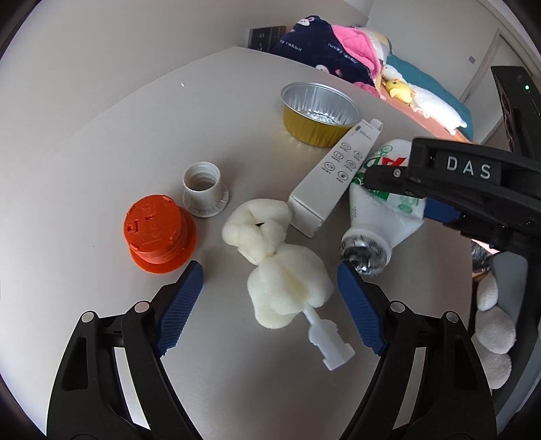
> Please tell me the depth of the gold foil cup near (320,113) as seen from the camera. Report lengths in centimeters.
Around 21.2 centimeters
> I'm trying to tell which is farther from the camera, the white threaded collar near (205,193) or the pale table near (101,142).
The pale table
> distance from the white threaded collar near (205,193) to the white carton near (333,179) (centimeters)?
Around 8.4 centimeters
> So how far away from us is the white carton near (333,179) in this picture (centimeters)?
Around 13.7 centimeters
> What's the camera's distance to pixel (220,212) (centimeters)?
Around 14.2 centimeters
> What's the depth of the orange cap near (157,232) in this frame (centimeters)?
Around 9.4 centimeters
